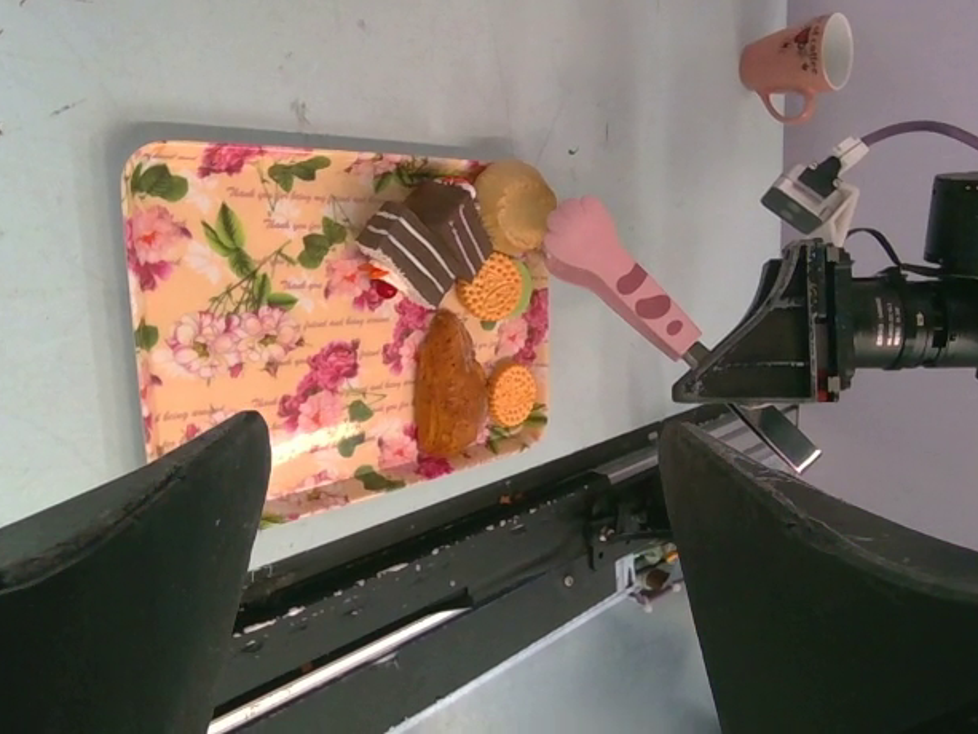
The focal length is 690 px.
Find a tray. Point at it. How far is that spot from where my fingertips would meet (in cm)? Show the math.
Where the fingertips would meet: at (457, 434), depth ≈ 14.9 cm
Tray: at (273, 335), depth ≈ 39.6 cm
Forward = object depth − fingertip depth = 39.6 − 14.9 = 24.7 cm
Right of the fingertips ≈ -11.0 cm
Down from the fingertips ≈ -2.7 cm
Distance = √(forward² + right² + down²) = √(24.7² + (-11.0)² + (-2.7)²) = 27.2 cm
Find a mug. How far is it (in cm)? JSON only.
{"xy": [800, 59], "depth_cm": 64.6}
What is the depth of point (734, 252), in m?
0.733
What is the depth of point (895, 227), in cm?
74.3
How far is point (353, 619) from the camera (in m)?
0.458
